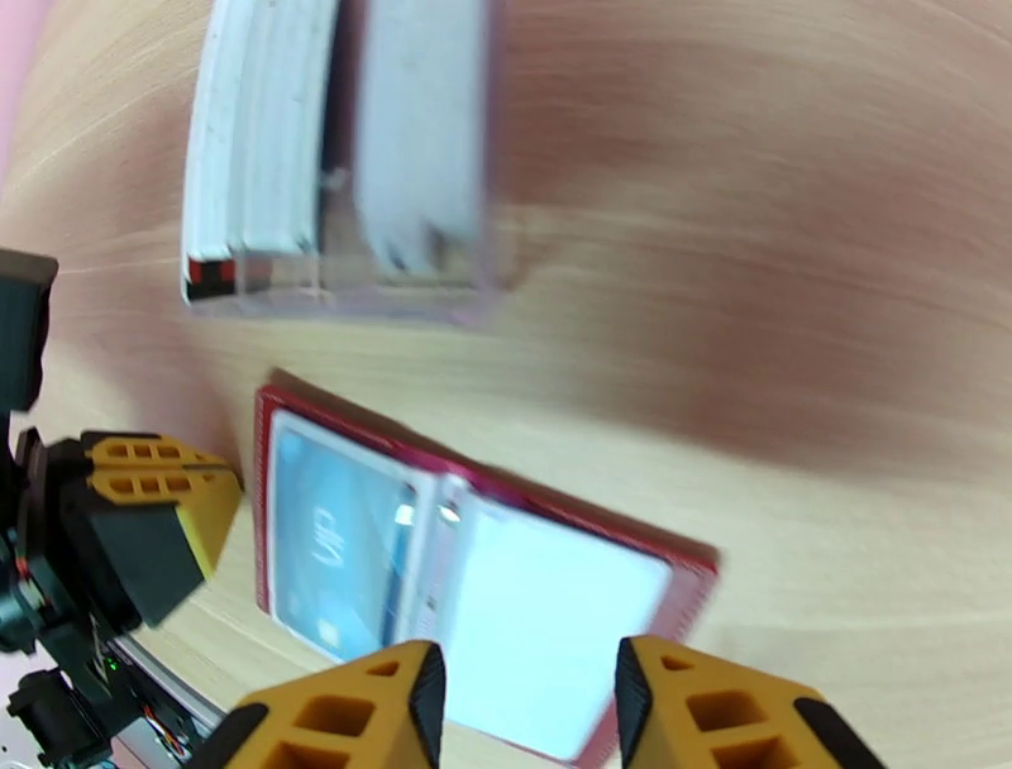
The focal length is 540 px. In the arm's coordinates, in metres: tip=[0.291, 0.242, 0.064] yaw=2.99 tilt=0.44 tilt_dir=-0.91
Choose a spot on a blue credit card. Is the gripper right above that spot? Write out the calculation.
Blue credit card: at (342, 526)
Spot straight below the gripper: (595, 545)
Gap right in the picture ≈ -0.081 m
Gap up in the picture ≈ -0.005 m (as if seen from straight overhead; perspective puts the point's pixel above the landing spot)
Picture right, in the arm's axes = (cos(yaw), sin(yaw)) = (cos(2.99), sin(2.99)) = (-0.989, 0.151)
Picture up, in the arm's axes = (-sin(yaw), cos(yaw)) = (-0.151, -0.989)
Move = gap right × picture right + gap up × picture up = -0.081 × (-0.989, 0.151) + (-0.005) × (-0.151, -0.989) = (0.081, -0.007) m
New position = tip + move = (0.291, 0.242) + (0.081, -0.007) = (0.372, 0.235) m
Distance to move = √(0.081² + (-0.007)²) = 0.081 m
Lined up (within 0.02 m)? 0.081 ≥ 0.02, so no
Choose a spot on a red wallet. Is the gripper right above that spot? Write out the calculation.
Red wallet: at (690, 562)
Spot straight below the gripper: (595, 545)
Gap right in the picture ≈ 0.026 m
Gap up in the picture ≈ -0.006 m
Picture right, in the arm's axes = (cos(yaw), sin(yaw)) = (cos(2.99), sin(2.99)) = (-0.989, 0.151)
Picture up, in the arm's axes = (-sin(yaw), cos(yaw)) = (-0.151, -0.989)
Move = gap right × picture right + gap up × picture up = 0.026 × (-0.989, 0.151) + (-0.006) × (-0.151, -0.989) = (-0.025, 0.010) m
New position = tip + move = (0.291, 0.242) + (-0.025, 0.010) = (0.266, 0.252) m
Distance to move = √((-0.025)² + 0.010²) = 0.027 m
Lined up (within 0.02 m)? 0.027 ≥ 0.02, so no
